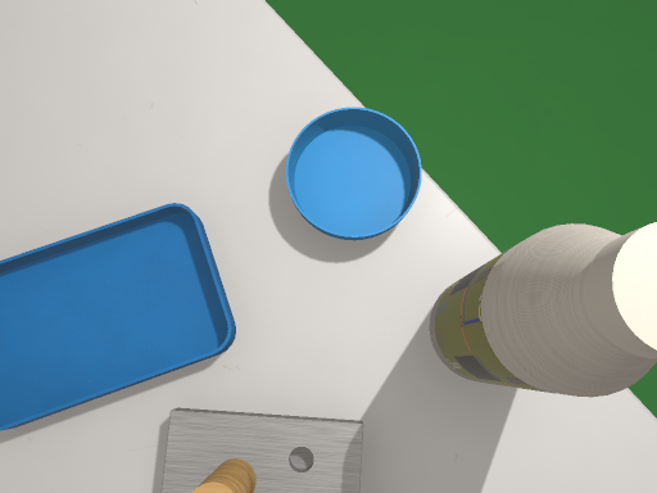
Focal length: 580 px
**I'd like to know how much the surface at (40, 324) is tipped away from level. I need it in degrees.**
0

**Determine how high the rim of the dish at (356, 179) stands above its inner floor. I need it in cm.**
1.6

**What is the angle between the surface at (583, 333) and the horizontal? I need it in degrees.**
69

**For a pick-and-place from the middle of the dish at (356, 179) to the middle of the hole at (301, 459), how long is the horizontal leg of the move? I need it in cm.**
13.6

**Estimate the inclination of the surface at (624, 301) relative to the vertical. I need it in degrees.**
89

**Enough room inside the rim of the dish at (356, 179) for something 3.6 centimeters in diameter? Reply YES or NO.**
YES

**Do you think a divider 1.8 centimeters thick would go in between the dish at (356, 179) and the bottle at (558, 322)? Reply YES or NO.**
YES

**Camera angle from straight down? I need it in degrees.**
11

